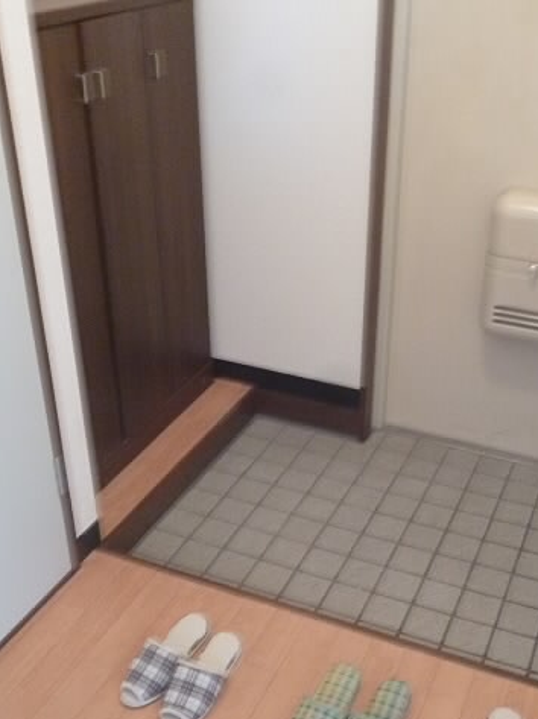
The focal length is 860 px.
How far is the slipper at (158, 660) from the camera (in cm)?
173.6
